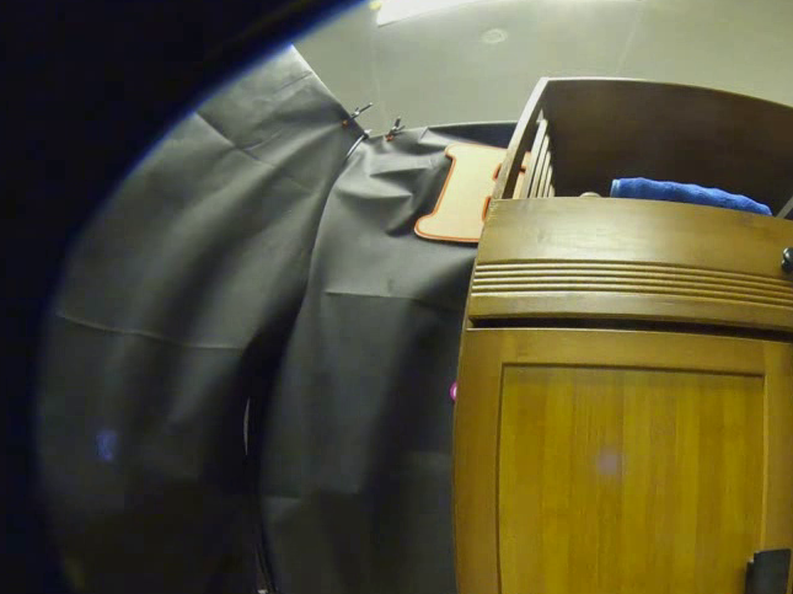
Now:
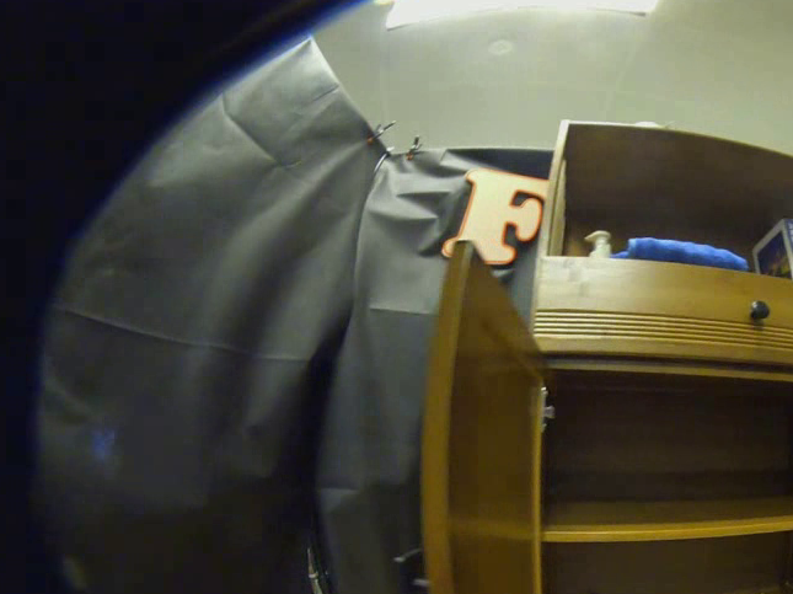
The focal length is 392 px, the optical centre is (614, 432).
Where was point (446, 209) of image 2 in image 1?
[422, 186]
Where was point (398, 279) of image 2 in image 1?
[362, 261]
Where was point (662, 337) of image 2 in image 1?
[661, 293]
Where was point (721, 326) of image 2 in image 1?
[742, 280]
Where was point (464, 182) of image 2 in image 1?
[443, 158]
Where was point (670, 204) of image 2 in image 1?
[676, 170]
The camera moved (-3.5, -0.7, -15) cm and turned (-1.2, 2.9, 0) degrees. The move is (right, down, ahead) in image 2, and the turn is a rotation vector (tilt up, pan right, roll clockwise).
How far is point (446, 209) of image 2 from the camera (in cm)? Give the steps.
In image 1: (422, 186)
Lens distortion: too large to triangulate
Depth by eye ~ 67.9 cm
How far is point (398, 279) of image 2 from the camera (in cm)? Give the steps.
In image 1: (362, 261)
Lens distortion: too large to triangulate
Depth by eye ~ 62.3 cm
